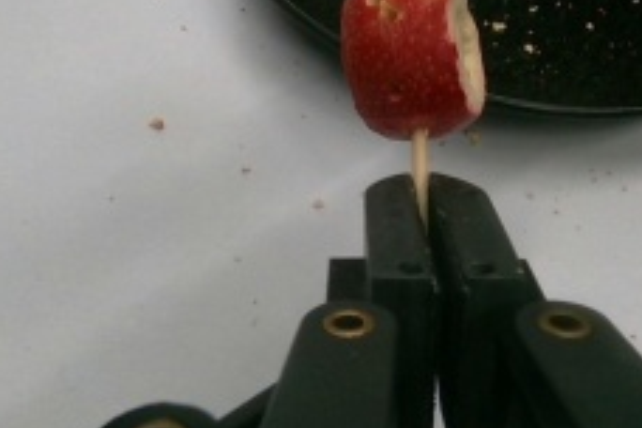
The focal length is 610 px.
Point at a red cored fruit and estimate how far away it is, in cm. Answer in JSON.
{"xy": [409, 29], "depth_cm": 8.4}
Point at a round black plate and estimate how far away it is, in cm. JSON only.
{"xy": [623, 1], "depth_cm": 23.6}
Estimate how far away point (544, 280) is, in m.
0.164
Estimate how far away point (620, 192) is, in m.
0.186
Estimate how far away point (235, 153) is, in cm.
18.1
